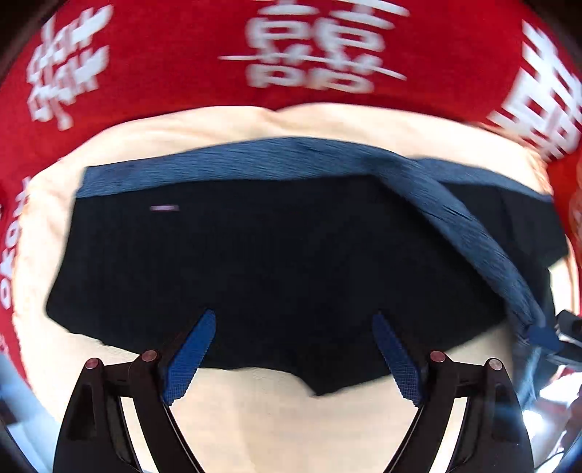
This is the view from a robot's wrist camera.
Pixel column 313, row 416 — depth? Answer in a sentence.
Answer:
I'd say 159mm.
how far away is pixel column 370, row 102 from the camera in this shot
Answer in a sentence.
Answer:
It's roughly 249mm from the lens.
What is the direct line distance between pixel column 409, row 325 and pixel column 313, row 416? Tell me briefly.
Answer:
118mm
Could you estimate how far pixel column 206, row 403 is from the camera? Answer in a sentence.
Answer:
The camera is 164mm from pixel column 206, row 403.
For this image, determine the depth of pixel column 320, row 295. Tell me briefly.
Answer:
Around 178mm.
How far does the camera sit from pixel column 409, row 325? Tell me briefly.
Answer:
171mm from the camera.
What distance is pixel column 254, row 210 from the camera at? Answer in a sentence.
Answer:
Its depth is about 197mm.
